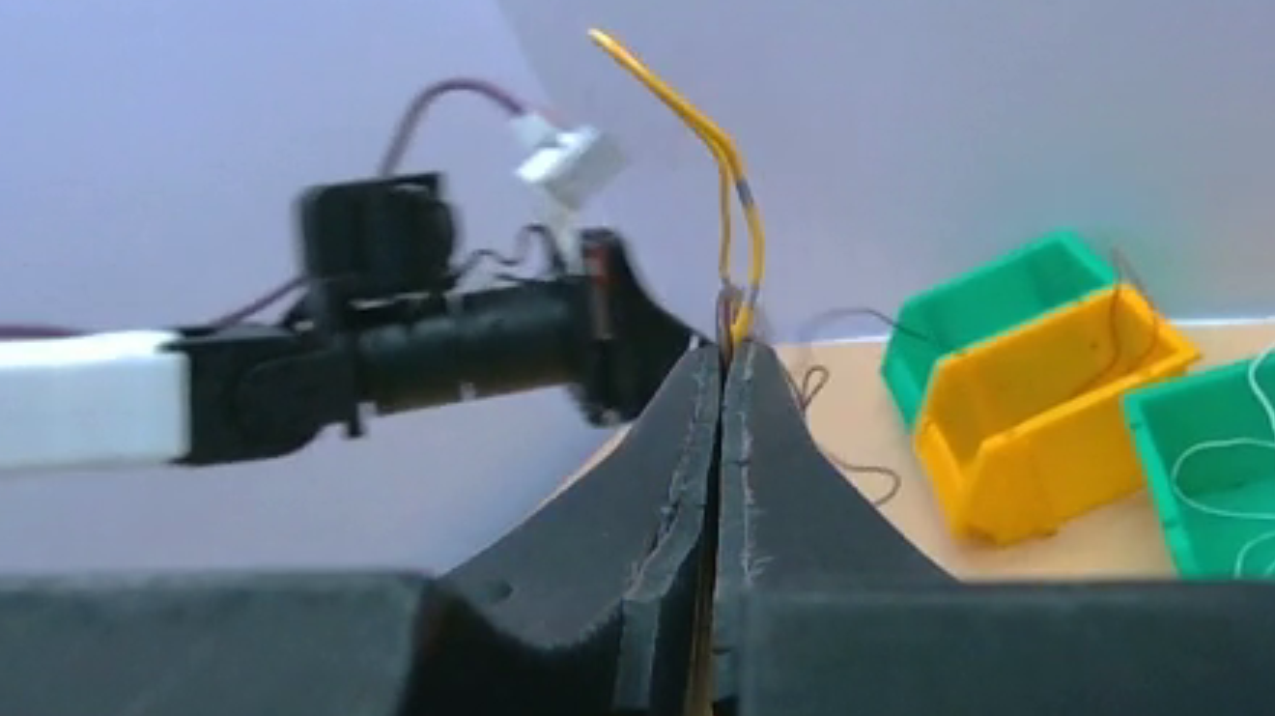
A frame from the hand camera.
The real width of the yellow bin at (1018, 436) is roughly 7.1in.
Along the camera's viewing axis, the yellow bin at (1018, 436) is 26.3in out.
